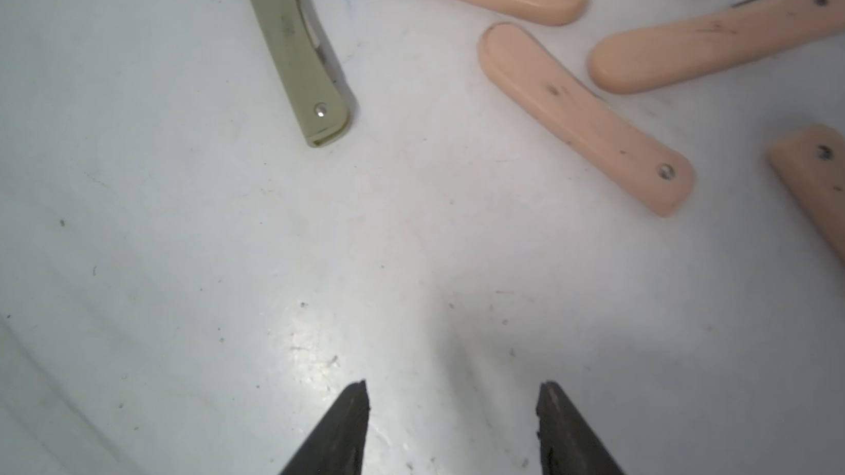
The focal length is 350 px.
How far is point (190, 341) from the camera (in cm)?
14.3
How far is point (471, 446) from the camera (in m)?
0.126
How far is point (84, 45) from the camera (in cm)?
17.7
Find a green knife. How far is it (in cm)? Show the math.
Position in the image: (318, 105)
Edge pixels: (270, 52), (313, 34)
Apparent size = sqrt((313 - 270)^2 + (52 - 34)^2) = 47 px
Actual size ≈ 2.1 cm
Distance = focal length * actual size / apparent size = 350 * 2.1 / 47 = 15.6 cm
